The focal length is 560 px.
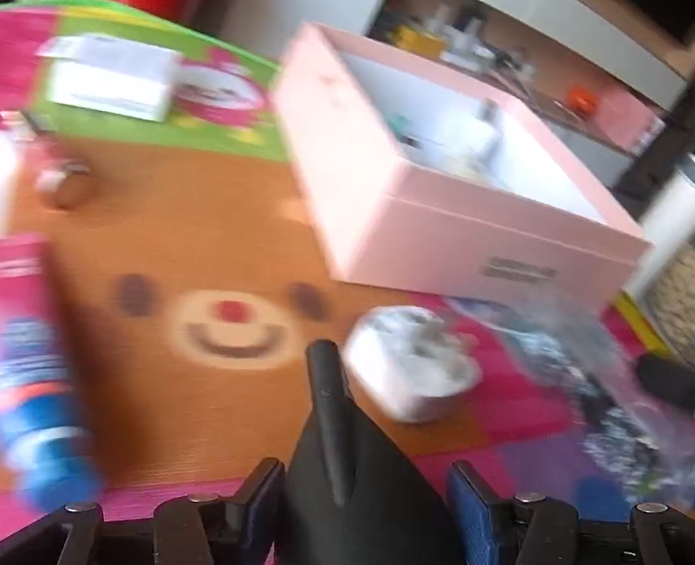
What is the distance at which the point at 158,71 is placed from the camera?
30.4 cm

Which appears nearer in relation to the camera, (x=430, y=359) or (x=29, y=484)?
(x=29, y=484)

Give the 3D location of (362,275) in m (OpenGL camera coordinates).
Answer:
(0.007, 0.004, -0.260)

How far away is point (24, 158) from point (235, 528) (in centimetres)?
21.5

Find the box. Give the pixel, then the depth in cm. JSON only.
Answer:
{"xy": [458, 197], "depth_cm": 24.4}

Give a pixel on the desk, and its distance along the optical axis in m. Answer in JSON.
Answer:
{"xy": [183, 234], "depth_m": 0.242}

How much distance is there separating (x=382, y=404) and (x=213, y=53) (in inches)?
13.27

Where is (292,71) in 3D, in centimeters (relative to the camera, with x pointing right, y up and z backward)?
(-3.8, 14.3, -35.9)

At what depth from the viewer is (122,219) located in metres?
0.233

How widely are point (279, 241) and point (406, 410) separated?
107mm

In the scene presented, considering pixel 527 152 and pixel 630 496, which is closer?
pixel 630 496

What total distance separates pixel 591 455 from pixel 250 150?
252 millimetres

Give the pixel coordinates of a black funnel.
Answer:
(362, 502)

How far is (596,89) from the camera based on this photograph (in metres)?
2.474

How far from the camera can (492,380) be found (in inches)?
9.99

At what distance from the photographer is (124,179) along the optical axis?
0.254m

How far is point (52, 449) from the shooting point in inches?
4.93

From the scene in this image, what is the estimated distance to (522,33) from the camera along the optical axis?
85.65 inches

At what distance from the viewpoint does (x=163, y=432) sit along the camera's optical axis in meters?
0.166

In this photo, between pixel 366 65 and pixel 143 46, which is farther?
pixel 366 65
